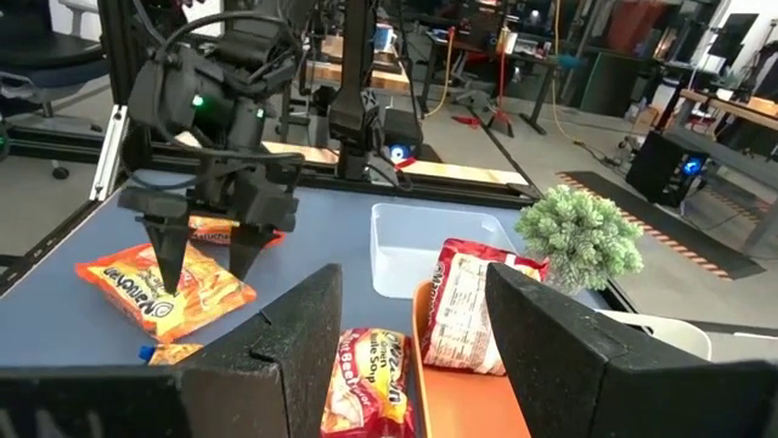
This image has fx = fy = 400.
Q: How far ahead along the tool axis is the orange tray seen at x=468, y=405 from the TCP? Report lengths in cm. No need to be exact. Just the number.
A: 19
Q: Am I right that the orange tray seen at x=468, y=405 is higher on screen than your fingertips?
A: no
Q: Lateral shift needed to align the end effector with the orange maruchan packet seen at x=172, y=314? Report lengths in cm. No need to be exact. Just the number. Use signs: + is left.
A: 22
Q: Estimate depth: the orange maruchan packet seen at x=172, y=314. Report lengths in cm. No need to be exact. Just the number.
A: 38
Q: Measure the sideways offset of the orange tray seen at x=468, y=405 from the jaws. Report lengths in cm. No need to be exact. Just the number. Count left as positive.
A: -7
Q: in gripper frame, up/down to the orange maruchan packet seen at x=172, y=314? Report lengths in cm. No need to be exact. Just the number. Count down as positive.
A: 17
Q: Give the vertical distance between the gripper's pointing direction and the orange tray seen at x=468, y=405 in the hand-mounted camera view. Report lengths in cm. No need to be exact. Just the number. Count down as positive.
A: 24
